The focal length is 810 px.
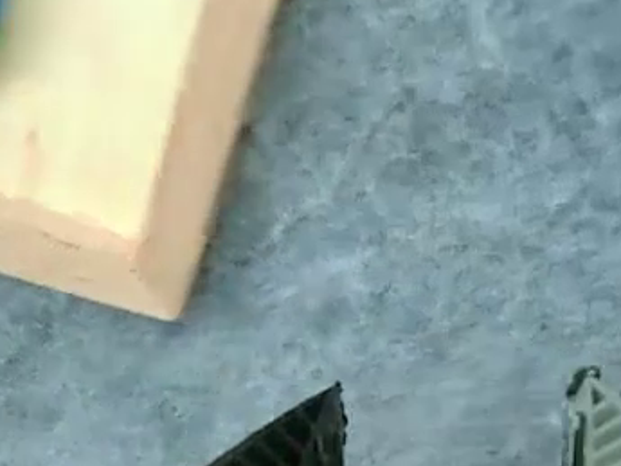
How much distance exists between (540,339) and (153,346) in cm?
7.1

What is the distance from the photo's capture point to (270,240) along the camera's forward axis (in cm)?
14.0

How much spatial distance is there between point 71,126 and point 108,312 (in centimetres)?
3.5

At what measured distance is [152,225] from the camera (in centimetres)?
13.6

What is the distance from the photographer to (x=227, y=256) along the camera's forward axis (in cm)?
14.3

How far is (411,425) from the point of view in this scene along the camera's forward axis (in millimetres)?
152

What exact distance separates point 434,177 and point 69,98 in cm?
5.8

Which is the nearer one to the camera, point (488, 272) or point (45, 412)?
point (488, 272)

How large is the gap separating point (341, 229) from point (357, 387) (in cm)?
3.2

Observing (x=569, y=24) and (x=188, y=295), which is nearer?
(x=569, y=24)

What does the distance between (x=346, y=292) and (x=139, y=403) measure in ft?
0.156

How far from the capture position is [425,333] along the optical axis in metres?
0.144

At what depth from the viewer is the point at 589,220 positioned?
0.131 metres

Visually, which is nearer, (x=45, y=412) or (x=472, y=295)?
(x=472, y=295)

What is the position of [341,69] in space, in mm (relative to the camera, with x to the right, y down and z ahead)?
(5, -25, 128)

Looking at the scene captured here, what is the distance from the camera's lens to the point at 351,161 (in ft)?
0.436

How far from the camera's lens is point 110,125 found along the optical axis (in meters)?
0.134

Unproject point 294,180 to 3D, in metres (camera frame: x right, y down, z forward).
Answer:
(-0.003, -0.009, 0.136)

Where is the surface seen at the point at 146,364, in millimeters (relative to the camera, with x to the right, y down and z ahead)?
(-30, 25, 154)

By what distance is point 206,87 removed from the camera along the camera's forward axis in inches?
4.88

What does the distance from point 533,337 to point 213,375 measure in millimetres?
60
